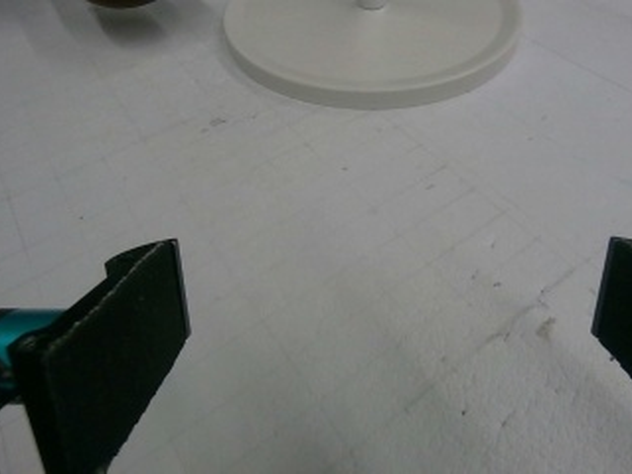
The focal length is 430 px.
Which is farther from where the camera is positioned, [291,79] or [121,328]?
[291,79]

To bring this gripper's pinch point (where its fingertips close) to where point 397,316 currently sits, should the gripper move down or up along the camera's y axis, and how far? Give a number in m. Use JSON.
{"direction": "down", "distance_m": 0.026}

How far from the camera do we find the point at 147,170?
0.761 feet

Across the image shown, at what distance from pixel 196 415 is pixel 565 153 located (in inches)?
8.37

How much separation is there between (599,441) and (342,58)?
23.4 centimetres

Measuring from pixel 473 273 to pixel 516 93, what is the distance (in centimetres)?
13.4

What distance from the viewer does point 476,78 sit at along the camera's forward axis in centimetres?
25.1

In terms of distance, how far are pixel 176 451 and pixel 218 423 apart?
0.01 meters

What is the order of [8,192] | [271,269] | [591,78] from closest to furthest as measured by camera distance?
[271,269] → [8,192] → [591,78]

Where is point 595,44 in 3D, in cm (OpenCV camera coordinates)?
(18.7, -12.9, 27.3)

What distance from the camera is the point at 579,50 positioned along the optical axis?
0.27 m

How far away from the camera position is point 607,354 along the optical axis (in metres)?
0.15

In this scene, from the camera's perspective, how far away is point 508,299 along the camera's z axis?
17.0 cm

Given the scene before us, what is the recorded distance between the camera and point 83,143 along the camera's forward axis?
250mm

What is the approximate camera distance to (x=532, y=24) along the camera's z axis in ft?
0.96

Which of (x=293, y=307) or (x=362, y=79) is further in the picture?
(x=362, y=79)

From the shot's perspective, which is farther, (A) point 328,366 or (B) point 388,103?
(B) point 388,103

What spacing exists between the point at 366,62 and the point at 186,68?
120mm

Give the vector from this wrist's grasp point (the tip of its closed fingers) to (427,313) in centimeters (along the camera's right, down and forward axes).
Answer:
(2.9, 2.4, 5.8)

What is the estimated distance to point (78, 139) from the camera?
0.830 ft

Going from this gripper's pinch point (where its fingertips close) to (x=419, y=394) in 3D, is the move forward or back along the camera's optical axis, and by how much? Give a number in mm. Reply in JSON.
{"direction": "forward", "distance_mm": 39}

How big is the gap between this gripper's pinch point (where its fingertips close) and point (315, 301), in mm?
70

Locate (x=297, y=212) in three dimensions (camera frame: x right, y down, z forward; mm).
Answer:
(-9, -12, 206)

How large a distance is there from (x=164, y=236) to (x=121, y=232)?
22mm

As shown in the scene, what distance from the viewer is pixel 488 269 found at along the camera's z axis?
17.9cm

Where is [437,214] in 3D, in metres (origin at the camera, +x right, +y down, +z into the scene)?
(0.057, -0.011, 0.199)

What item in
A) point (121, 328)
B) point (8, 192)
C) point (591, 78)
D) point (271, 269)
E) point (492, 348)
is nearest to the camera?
point (121, 328)
